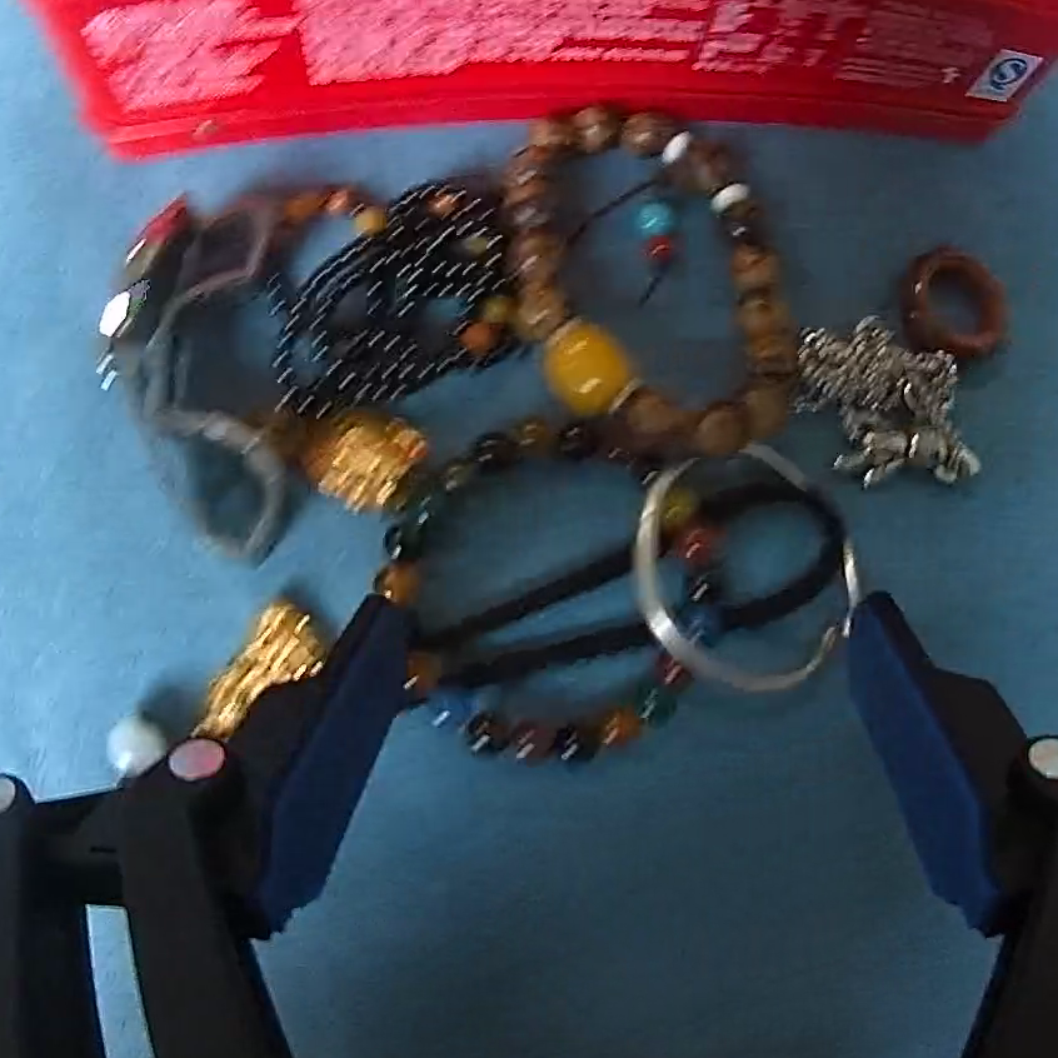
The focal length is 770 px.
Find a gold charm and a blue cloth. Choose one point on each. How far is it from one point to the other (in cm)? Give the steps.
Gold charm: pixel (359, 458), depth ≈ 13.2 cm
Blue cloth: pixel (672, 983), depth ≈ 12.2 cm
Offset in the image plane ≈ 11.8 cm
Depth offset = 13.2 - 12.2 = 1.0 cm
Straight-line distance = √(offset in the image plane² + depth offset²) = √(11.8² + 1.0²) = 11.8 cm
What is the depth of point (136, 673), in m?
0.119
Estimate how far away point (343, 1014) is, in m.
0.107
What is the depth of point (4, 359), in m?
0.129
